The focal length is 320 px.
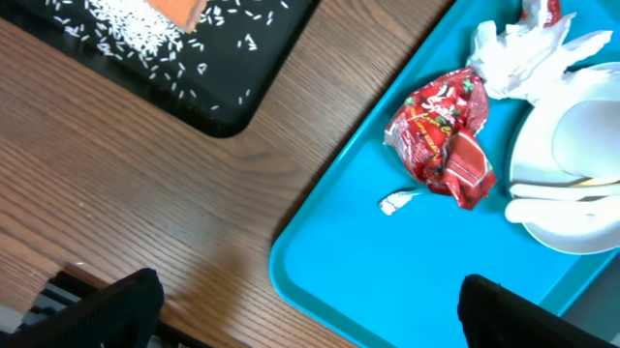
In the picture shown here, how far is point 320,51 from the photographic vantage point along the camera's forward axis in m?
0.276

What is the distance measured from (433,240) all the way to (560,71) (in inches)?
7.29

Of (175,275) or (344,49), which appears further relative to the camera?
(175,275)

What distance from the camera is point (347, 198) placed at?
0.989ft

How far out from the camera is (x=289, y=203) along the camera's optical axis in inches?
11.82

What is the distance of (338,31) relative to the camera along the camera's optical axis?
10.78 inches

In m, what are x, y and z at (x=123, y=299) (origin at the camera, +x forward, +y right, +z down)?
(0.077, -0.046, 0.031)

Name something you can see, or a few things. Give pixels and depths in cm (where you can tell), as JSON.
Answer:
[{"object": "black tray", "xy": [232, 97], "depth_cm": 27.4}, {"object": "orange cube", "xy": [179, 8]}]

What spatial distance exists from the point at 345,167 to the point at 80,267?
0.265 m

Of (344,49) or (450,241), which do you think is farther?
(450,241)

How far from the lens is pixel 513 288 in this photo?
34.0cm

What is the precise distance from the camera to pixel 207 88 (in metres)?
0.270

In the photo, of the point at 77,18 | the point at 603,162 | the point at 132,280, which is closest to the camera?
the point at 132,280

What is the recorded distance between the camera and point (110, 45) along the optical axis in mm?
256

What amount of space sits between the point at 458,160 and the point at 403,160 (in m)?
0.047

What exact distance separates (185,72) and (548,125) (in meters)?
0.337

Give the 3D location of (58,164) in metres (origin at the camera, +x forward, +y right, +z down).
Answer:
(0.273, -0.222, -0.009)

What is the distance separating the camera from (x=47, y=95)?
0.858ft
